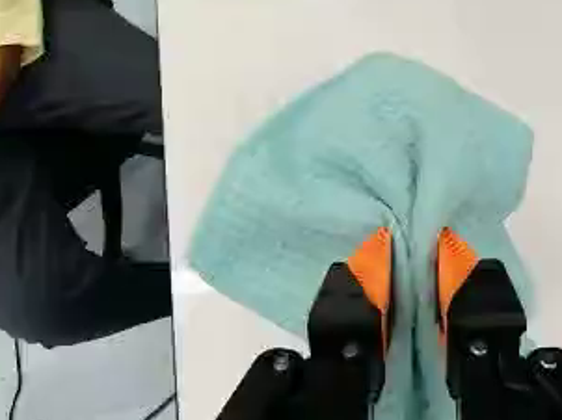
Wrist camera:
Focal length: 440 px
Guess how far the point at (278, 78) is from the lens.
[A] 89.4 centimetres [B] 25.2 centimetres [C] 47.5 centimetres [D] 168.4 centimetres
[C] 47.5 centimetres
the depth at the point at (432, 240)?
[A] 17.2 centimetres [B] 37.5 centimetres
[A] 17.2 centimetres
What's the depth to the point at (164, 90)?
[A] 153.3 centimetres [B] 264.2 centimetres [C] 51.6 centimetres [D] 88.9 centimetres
[C] 51.6 centimetres
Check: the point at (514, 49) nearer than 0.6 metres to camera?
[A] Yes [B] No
[A] Yes
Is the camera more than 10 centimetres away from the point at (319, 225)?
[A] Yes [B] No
[A] Yes
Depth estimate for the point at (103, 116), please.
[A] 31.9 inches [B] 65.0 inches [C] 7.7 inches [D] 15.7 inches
[A] 31.9 inches
